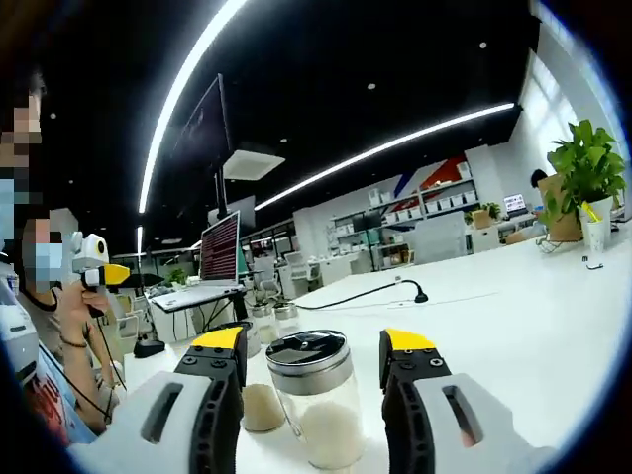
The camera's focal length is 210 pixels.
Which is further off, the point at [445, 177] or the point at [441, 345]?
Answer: The point at [445, 177].
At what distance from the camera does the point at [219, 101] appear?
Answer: ~1.7ft.
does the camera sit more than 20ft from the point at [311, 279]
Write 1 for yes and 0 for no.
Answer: 0
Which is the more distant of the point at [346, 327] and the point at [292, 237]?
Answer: The point at [292, 237].
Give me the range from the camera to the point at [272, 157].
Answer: ~10.1ft.
